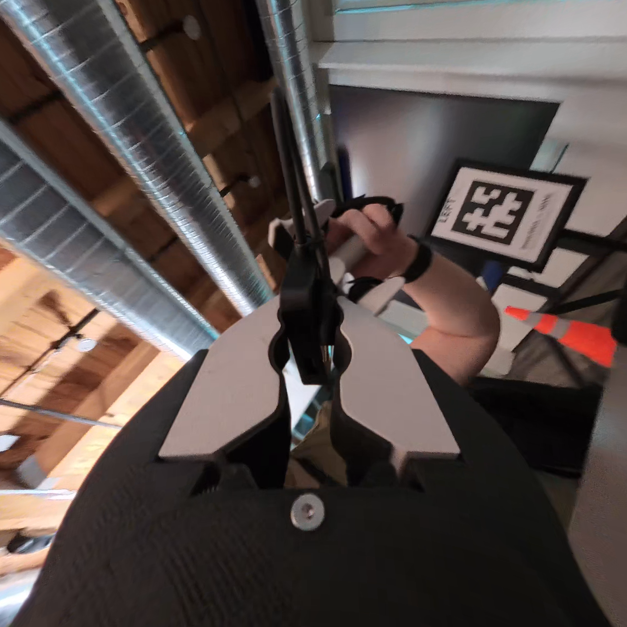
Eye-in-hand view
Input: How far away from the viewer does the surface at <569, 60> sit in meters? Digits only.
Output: 1.73
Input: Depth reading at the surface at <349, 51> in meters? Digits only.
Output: 2.38
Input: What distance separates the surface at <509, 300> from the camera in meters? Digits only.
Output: 2.57
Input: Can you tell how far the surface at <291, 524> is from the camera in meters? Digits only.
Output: 0.05
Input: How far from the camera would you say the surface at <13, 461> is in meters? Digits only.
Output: 2.42
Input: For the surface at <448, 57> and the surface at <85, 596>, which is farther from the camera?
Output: surface at <448, 57>
